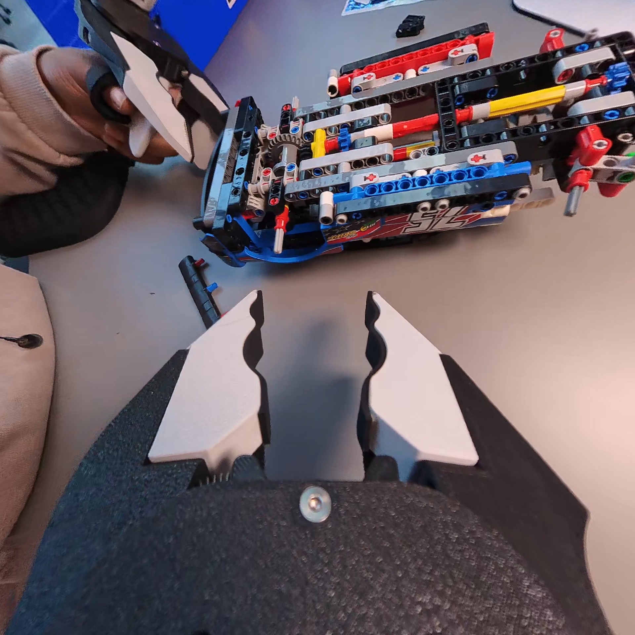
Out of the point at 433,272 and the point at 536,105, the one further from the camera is the point at 433,272.
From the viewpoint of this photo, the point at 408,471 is 6.6 centimeters away.
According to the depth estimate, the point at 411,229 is 15.7 centimeters from the camera.
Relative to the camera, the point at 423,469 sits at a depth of 6.3 centimeters.
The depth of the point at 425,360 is 8.8 centimeters.
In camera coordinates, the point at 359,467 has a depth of 15.7 centimeters.
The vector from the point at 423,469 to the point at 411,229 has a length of 13.3 centimeters.
